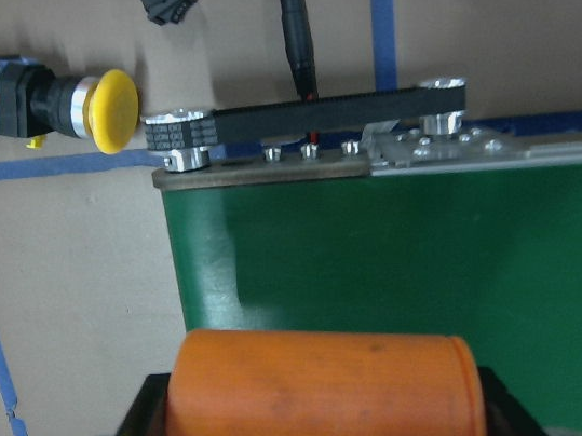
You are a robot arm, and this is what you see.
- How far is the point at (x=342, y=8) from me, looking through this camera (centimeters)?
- The depth is 22.4 cm.
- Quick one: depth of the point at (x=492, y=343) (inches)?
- The depth is 7.7 in.
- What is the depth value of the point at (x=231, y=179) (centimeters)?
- The depth is 18.0 cm.
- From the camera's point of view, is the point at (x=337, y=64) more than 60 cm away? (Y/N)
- N
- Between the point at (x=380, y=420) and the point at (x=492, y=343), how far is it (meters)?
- That's roughly 0.087 m.
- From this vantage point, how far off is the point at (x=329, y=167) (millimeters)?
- 176 mm or so.
